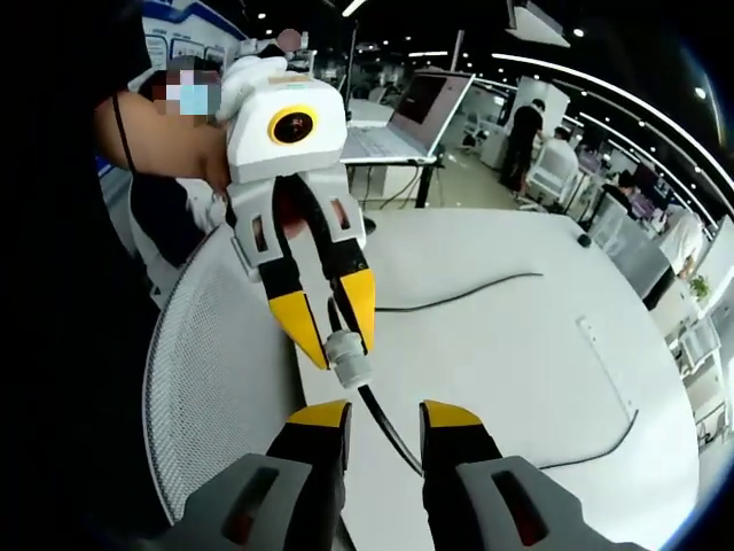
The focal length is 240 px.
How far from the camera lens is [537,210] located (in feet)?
7.68

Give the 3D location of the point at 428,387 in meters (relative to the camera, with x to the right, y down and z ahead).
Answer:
(0.070, 0.140, 0.308)

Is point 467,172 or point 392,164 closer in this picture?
point 392,164

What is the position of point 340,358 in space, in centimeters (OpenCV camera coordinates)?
(-2.0, 3.9, 12.5)

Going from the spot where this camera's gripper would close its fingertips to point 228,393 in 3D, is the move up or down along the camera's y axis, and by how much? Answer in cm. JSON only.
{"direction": "down", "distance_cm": 5.5}

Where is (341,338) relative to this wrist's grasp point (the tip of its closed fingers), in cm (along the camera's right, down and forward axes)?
(-2.4, -3.3, 0.3)

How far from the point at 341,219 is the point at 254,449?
249mm

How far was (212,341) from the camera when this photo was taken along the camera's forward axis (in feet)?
0.72

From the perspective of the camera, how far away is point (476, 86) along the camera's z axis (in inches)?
134.60

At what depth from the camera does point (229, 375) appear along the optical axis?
0.22m

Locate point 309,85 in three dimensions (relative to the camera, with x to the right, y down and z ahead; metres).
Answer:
(-0.038, -0.110, 0.097)

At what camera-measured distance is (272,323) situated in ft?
1.11

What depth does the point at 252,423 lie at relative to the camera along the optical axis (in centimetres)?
21.6

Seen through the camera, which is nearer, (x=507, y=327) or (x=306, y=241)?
(x=507, y=327)

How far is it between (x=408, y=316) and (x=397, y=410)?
15.4cm

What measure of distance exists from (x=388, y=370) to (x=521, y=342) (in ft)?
0.81

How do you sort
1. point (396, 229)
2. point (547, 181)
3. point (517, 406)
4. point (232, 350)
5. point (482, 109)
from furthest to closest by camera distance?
point (482, 109), point (547, 181), point (396, 229), point (517, 406), point (232, 350)

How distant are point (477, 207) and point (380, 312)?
2328 millimetres

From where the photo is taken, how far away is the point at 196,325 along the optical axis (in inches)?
8.05

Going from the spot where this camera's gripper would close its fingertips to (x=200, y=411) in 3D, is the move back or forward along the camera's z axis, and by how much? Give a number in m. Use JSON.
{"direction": "forward", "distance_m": 0.035}

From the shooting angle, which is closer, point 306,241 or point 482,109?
point 306,241

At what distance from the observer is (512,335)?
0.38 metres

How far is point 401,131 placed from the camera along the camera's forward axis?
23.88 inches

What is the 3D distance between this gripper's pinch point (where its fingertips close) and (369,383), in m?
0.19

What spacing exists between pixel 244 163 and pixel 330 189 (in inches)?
2.48

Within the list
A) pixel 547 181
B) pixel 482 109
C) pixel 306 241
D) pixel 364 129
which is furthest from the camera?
pixel 482 109

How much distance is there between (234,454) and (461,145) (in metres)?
4.83
